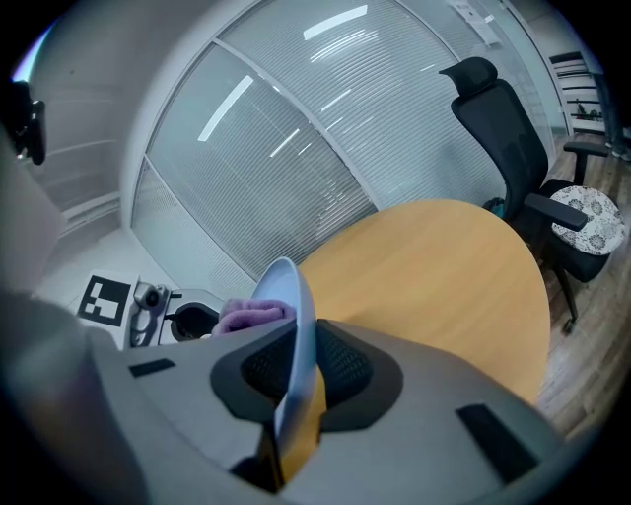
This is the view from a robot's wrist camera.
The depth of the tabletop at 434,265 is 0.281 m.
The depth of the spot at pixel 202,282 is 1.324 m.
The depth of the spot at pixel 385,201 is 0.812 m.
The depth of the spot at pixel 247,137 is 0.720 m.
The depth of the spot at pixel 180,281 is 1.399 m.
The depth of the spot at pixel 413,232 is 0.417 m.
